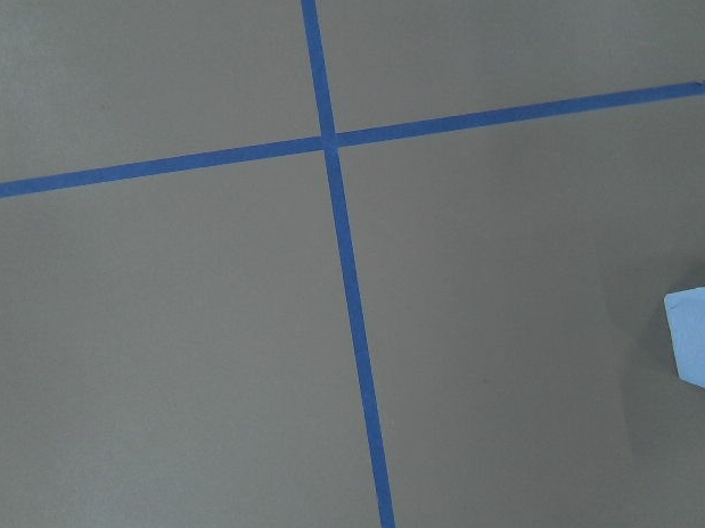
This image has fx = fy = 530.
1. I'd like the distance from the camera to the surface at (172, 25). Round it.
37 cm
2. How much distance lies between the surface at (411, 483) and the surface at (273, 438), point to point? Round it.
10 cm
3. how far away is the surface at (73, 460) from the surface at (649, 303)
Round it.
43 cm
4. camera to the surface at (525, 452) distance pls
Round it.
38 cm
5. Tell me if the surface at (649, 303) is beyond 26 cm from the camera. Answer yes or no.
Yes
6. How far do you reckon the surface at (525, 452) is from the surface at (172, 25)? Round it.
40 cm
